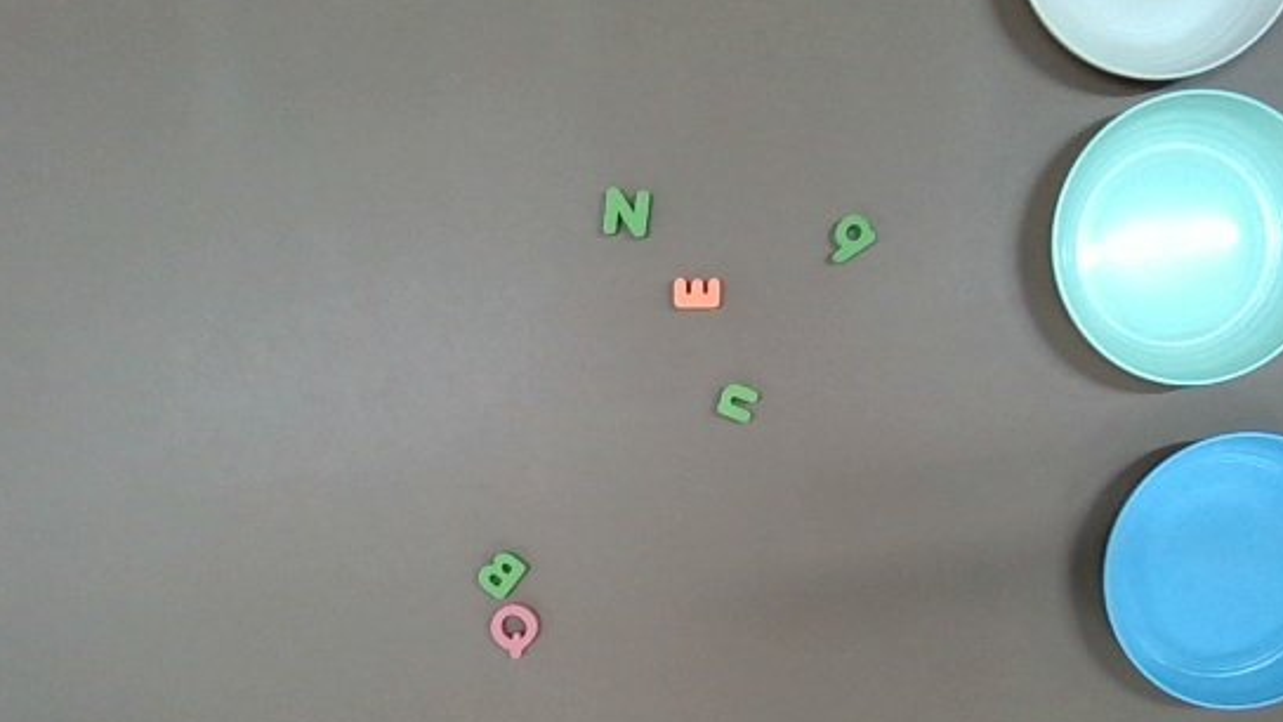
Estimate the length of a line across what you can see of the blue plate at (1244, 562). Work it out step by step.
Actual size ≈ 19.6 cm
Edges: (1241, 435), (1241, 706)
Size in the image = 706 - 435 = 271 px
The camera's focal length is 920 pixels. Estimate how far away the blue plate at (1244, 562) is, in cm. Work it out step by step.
Distance from the camera = focal length * actual size / size in the image = 920 * 19.6 / 271 = 66.5 cm
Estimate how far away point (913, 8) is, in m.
0.62
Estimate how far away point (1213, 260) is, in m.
0.64
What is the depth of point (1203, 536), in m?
0.65
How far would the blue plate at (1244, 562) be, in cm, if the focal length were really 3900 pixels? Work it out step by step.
Distance from the camera = focal length * actual size / size in the image = 3900 * 19.6 / 271 = 282.1 cm
